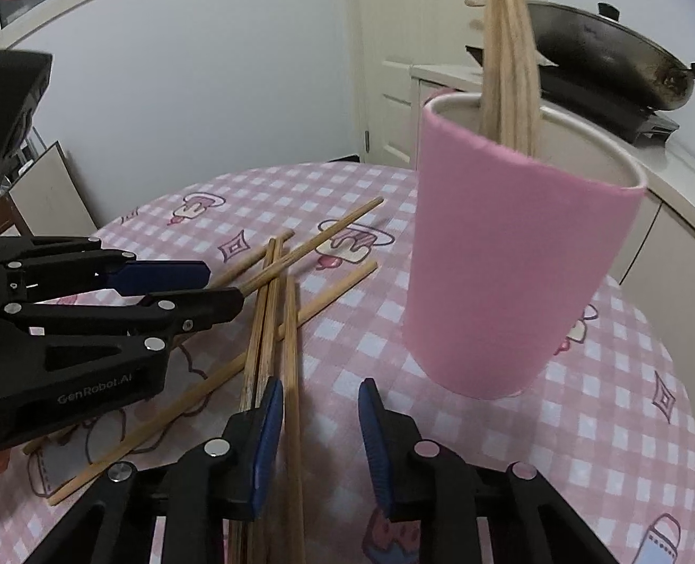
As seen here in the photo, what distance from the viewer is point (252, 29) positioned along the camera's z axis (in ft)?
3.416

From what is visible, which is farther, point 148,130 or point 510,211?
point 148,130

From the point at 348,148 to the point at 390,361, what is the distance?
1680mm

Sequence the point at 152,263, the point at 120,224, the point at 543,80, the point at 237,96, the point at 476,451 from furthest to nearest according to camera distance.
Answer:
the point at 237,96, the point at 543,80, the point at 120,224, the point at 152,263, the point at 476,451

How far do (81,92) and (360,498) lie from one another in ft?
5.134

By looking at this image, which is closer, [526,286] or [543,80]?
[526,286]

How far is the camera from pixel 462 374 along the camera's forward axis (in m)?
0.127

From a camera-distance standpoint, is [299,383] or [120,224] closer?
[299,383]

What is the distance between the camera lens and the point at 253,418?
88mm

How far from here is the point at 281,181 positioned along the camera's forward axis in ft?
0.940

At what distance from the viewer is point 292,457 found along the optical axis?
0.116 m

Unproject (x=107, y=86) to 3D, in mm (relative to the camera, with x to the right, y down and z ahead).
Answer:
(-941, -836, 887)

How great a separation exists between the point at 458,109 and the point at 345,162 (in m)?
0.206

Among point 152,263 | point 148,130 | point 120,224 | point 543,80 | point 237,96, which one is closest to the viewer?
point 152,263

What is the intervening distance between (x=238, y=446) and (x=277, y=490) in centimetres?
5.1

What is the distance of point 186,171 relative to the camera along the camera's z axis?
4.339ft

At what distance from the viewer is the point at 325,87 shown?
1373 mm

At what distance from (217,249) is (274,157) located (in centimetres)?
143.8

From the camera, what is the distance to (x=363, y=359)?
0.153 meters

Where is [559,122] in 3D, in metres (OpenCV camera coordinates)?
(0.090, -0.068, 0.105)

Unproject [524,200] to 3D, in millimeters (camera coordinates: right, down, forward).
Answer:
(43, -20, 69)

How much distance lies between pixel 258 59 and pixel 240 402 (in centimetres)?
148.4

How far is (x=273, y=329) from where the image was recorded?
0.518ft
